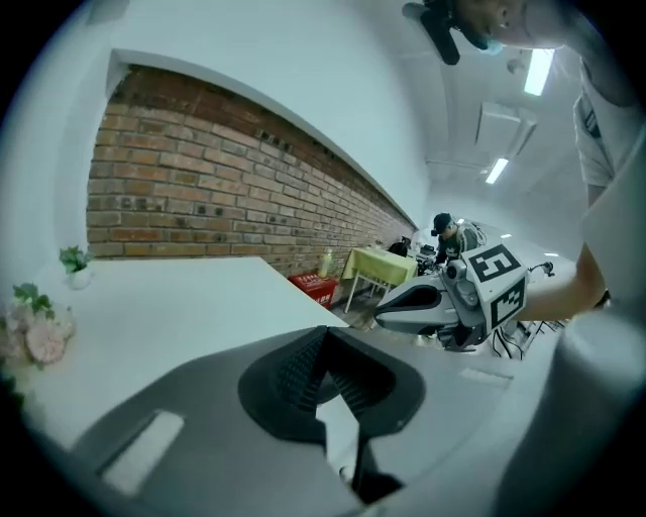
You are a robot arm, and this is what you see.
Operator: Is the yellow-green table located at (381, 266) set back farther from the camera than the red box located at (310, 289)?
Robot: Yes
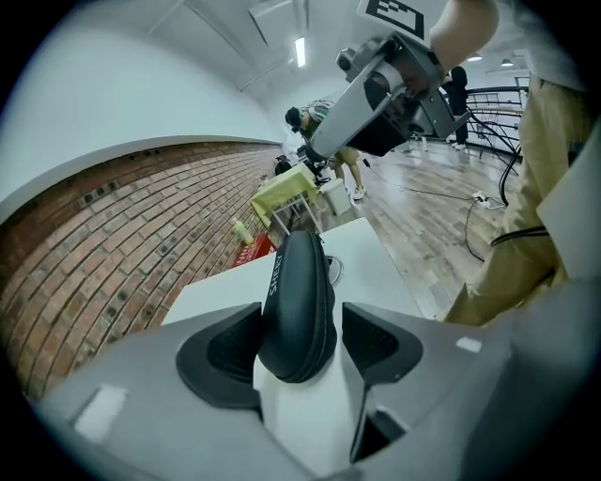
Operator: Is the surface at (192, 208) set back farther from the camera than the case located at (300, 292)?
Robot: Yes
